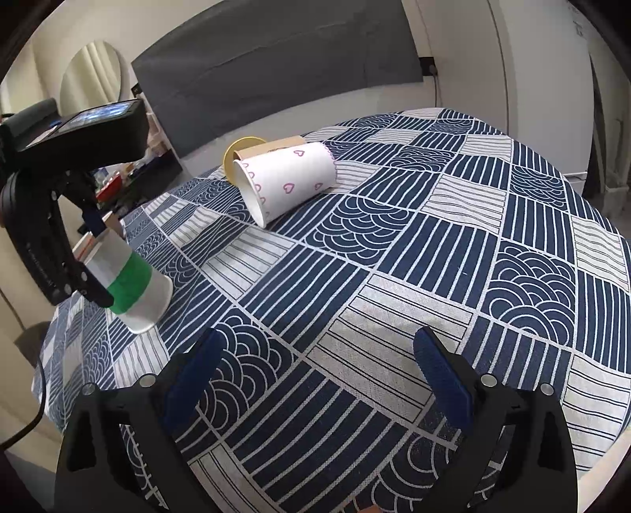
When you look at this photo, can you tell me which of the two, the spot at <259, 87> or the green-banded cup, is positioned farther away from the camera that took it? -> spot at <259, 87>
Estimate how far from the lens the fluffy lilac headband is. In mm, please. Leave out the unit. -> not in view
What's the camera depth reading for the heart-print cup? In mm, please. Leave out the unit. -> 209
